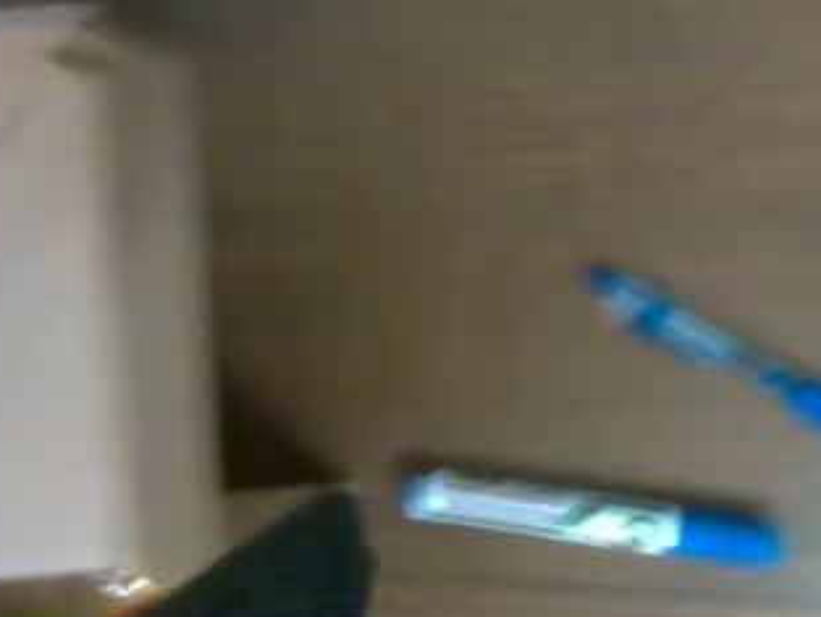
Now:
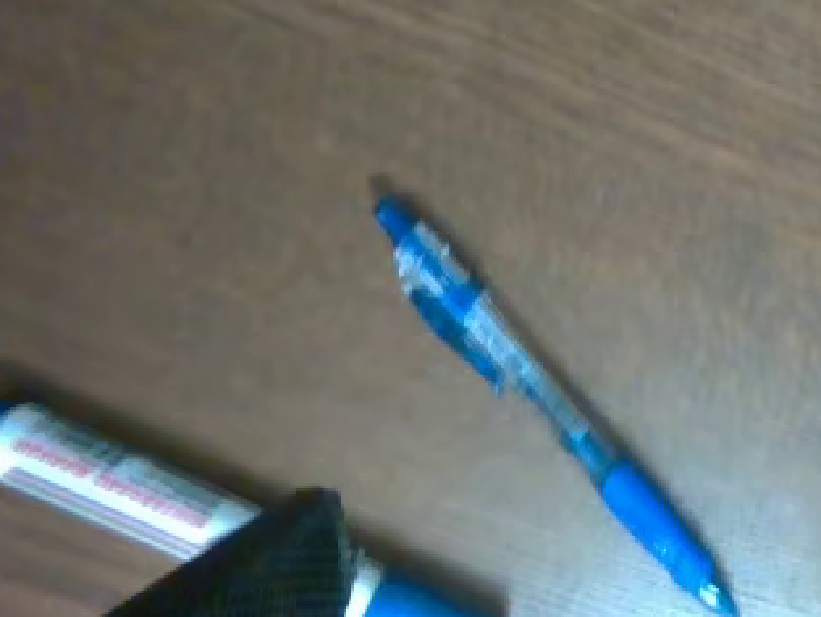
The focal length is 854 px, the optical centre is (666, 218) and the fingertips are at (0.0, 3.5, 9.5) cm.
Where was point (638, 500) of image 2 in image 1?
out of view
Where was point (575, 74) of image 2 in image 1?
[677, 148]
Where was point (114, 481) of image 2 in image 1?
[501, 496]
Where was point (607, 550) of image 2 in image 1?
out of view
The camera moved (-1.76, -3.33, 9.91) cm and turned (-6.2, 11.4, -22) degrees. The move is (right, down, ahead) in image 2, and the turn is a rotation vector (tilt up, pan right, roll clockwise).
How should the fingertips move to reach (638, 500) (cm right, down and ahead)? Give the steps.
Match in image 1: out of view, so can't triangulate
Depth ≈ 22.2 cm
Right of the camera = (x - centre x) × depth / focal length = (638 - 666) × 22.2 / 854 = -0.7 cm
Down from the camera = (y - centre y) × depth / focal length = (500 - 218) × 22.2 / 854 = 7.3 cm
Offset = (right, down, depth) - fingertips = (-0.7, 7.3, 22.2) - (0.0, 3.5, 9.5) = (-0.7, 3.8, 12.7) cm
Between the fingers? no
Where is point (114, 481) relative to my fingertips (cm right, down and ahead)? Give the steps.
Match in image 1: (501, 496)
Lens distortion: small
With the camera's turn undone = (501, 496) rotated by (6.2, -11.4, 22) degrees = (244, 297)
Disparity in y = 297 - 481 = -184 px
Pixels from centre = 297 - 218 = 79 px
Depth = (focal length × move down - pixels from centre × move ahead) / disparity = (854 × (-3.33) - 79 × 9.91) / (-184) = (-2843.82 - 782.89) / (-184) = -3626.71 / (-184) = 19.7 cm
Right of the camera ≈ -12.9 cm
Down from the camera ≈ 6.1 cm
Offset = (right, down, depth) - fingertips = (-12.9, 6.1, 19.7) - (0.0, 3.5, 9.5) = (-12.9, 2.6, 10.2) cm
Between the fingers? no
